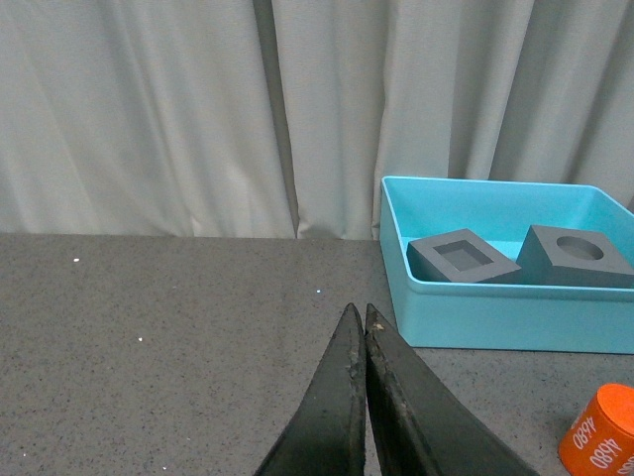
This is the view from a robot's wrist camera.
Distance from the claw tips to the box located at [439, 314] is estimated at 0.326 meters.
The approach depth from the fingertips to the orange cylinder is about 0.107 meters.
Compared with the fingertips, the orange cylinder sits off to the side by 0.208 meters right.
